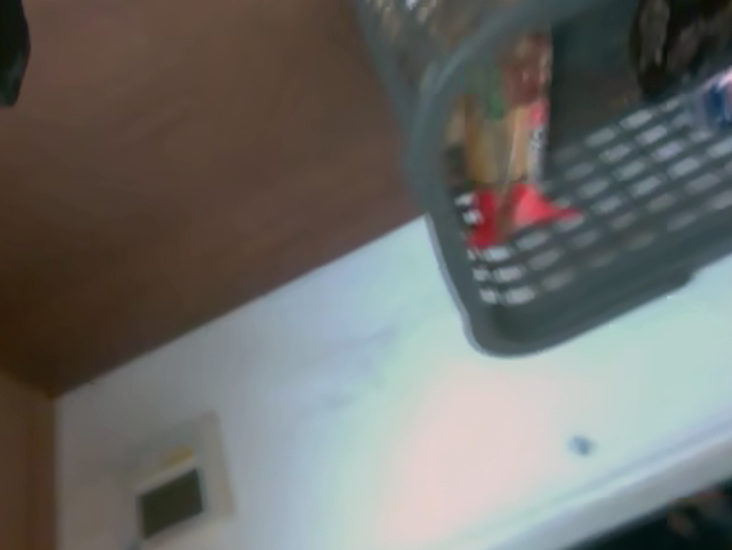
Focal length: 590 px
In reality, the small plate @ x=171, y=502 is 13.2 centimeters wide.
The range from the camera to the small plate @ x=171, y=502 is 63.8 centimeters.
